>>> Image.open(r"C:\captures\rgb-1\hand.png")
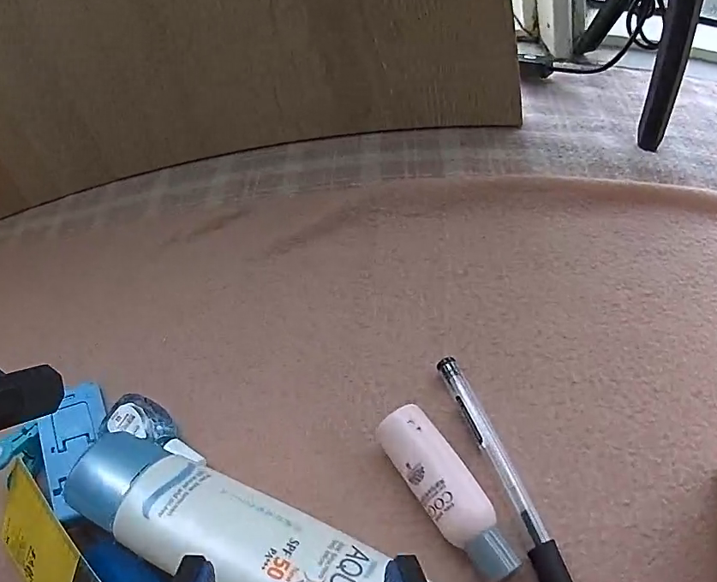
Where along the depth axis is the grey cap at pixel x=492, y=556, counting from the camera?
~15.5cm
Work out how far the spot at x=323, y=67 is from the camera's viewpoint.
~30.1cm
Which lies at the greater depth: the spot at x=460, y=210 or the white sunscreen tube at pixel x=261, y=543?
The spot at x=460, y=210
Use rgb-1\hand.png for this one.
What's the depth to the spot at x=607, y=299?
~22.2cm
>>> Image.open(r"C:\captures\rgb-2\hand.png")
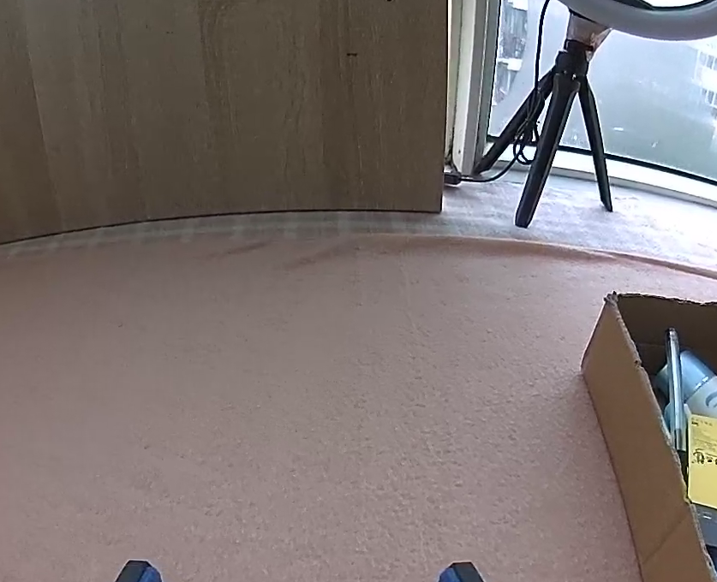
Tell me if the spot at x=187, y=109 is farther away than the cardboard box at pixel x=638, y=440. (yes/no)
Yes
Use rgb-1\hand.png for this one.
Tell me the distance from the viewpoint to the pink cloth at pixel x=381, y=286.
~24.9cm
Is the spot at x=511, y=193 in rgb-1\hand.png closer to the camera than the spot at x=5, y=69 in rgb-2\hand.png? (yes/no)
Yes
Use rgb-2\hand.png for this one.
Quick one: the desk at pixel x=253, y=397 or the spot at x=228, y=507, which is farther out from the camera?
The desk at pixel x=253, y=397
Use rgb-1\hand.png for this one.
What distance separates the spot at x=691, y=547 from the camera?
~15.3cm
